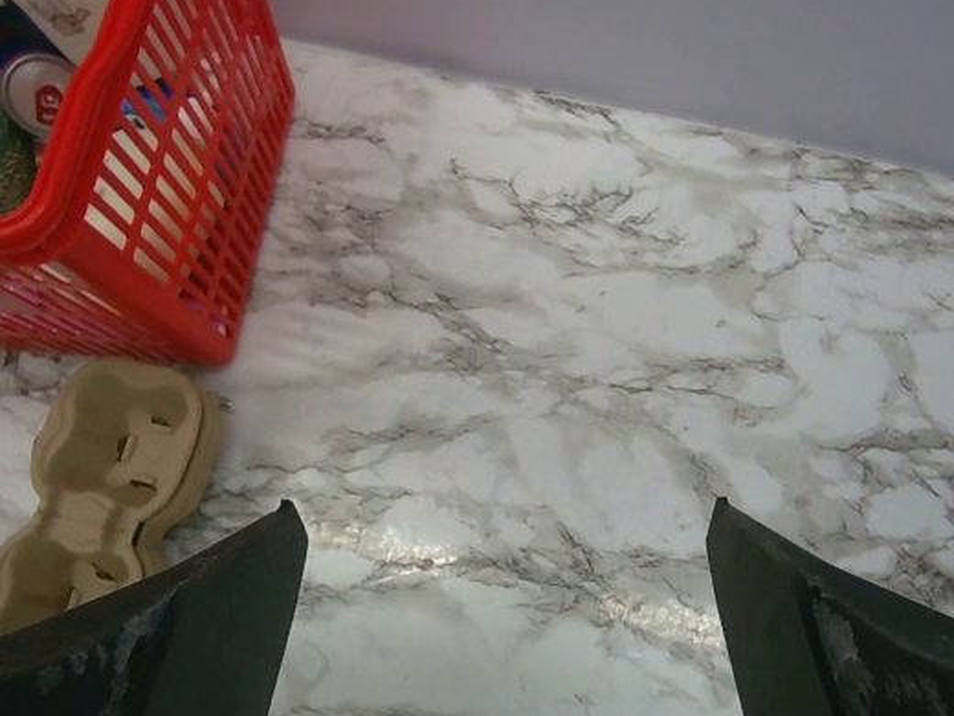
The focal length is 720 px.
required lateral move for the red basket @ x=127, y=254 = left
